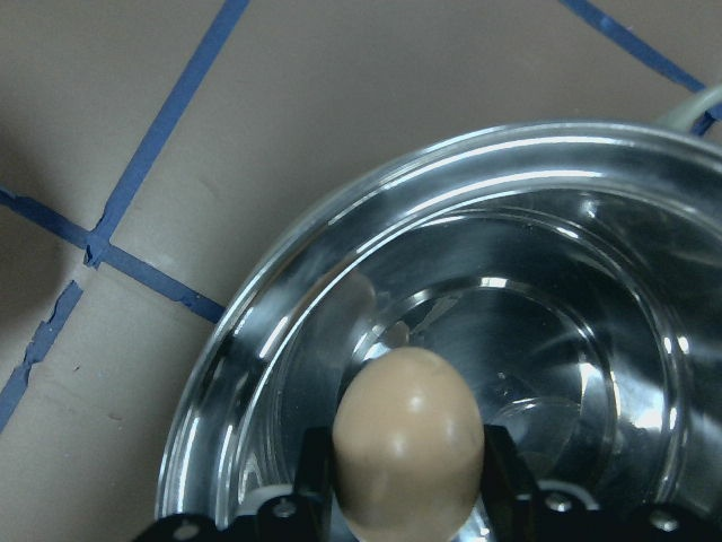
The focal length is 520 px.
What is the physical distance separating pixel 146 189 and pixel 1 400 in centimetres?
12.8

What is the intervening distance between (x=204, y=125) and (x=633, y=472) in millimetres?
259

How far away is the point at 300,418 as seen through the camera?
200 mm

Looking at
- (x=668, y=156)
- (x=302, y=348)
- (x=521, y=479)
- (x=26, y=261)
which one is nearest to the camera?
(x=521, y=479)

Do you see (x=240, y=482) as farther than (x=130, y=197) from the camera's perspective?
No

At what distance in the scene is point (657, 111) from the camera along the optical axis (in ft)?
0.89

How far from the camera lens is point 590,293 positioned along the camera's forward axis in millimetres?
225

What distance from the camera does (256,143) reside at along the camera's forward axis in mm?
260

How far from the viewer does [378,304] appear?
223mm

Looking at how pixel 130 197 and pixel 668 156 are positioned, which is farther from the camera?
pixel 130 197

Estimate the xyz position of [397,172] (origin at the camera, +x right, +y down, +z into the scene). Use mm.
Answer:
(8, -26, 136)

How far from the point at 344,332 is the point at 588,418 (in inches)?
4.85

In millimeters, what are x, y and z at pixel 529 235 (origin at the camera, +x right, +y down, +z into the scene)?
(66, -14, 210)

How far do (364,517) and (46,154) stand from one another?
0.23 metres

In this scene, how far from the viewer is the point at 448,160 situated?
138mm

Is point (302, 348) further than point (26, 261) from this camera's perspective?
No

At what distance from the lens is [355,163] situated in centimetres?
26.4

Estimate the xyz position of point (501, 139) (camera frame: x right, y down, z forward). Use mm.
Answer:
(36, -35, 138)

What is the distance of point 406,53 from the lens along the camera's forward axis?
0.855ft

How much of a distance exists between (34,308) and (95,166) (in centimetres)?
7.7

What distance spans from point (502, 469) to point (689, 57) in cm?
25.0

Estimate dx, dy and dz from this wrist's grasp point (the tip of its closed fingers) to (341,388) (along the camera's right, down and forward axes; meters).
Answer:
(-0.022, -0.008, 0.062)

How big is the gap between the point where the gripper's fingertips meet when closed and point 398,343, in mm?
76

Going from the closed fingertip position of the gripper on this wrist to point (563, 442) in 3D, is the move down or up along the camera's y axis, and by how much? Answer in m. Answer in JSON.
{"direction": "down", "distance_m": 0.022}

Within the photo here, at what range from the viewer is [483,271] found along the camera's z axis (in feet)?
0.74

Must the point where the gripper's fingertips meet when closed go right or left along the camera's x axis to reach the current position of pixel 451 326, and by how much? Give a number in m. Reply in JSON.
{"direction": "right", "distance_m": 0.027}

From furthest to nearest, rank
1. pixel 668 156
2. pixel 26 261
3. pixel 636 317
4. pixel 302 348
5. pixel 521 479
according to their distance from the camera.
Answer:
pixel 26 261
pixel 636 317
pixel 302 348
pixel 668 156
pixel 521 479
